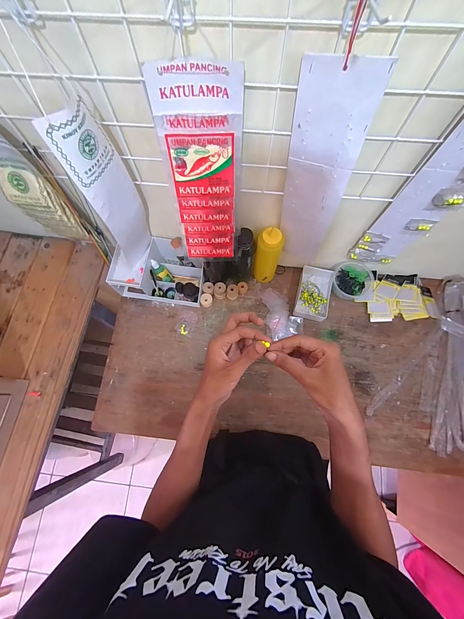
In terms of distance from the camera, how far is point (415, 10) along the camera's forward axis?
28.6cm

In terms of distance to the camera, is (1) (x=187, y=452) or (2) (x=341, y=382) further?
(1) (x=187, y=452)

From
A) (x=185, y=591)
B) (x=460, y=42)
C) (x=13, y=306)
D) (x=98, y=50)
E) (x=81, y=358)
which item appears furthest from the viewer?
(x=81, y=358)

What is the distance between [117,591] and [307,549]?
7.75 inches

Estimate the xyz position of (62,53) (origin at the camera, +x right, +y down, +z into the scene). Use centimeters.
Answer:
(-21.4, -31.8, 35.3)

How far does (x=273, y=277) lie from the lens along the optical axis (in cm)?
77.2

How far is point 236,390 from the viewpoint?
26.82 inches

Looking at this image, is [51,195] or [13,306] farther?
[13,306]

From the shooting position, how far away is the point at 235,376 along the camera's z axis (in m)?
0.365

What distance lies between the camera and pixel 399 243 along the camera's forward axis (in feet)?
1.942

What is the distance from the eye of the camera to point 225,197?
0.479 m

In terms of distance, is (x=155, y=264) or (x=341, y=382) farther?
(x=155, y=264)

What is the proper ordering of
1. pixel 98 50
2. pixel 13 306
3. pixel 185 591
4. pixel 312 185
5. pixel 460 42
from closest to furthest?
1. pixel 185 591
2. pixel 460 42
3. pixel 98 50
4. pixel 312 185
5. pixel 13 306

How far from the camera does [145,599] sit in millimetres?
224

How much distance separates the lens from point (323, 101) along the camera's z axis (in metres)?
0.352

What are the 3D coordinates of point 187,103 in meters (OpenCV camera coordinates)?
(-0.059, -0.265, 0.366)

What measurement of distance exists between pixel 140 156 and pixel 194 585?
1.956 feet

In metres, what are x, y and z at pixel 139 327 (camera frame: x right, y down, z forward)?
(-0.255, 0.054, 0.721)

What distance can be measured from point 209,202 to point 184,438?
15.49 inches

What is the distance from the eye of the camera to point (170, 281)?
0.743 metres

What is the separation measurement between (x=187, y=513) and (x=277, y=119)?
22.50 inches

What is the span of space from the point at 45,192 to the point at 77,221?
8.8 centimetres

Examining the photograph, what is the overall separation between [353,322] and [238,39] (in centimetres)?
61.7
